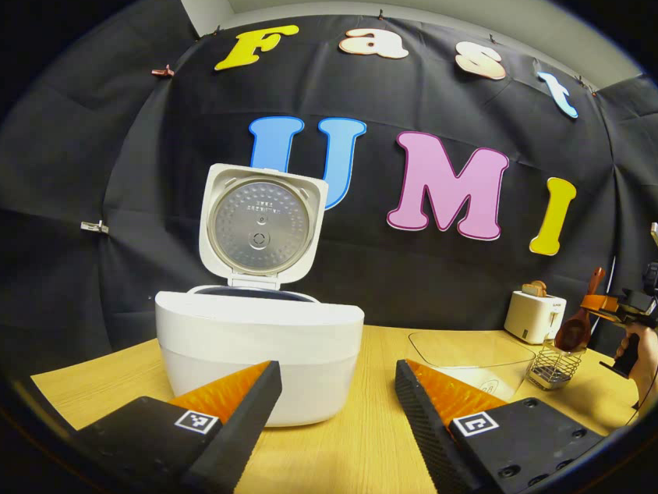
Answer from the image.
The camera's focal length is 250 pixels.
How far are the spot at pixel <274, 103> and the rice cooker at pixel <260, 354> from each other?
A) 14 inches
B) 28 inches
C) 59 inches
D) 6 inches
B
Using depth, how far is the spot at pixel <268, 356> from the spot at pixel <302, 416>?
A) 13 inches
B) 4 inches
C) 7 inches
D) 22 inches
B
Depth reading at the rice cooker at pixel <260, 354>?
A) 28 inches
B) 12 inches
C) 8 inches
D) 18 inches
C
What distance is the spot at pixel <302, 416> from the camera at?
A) 4 inches
B) 9 inches
B
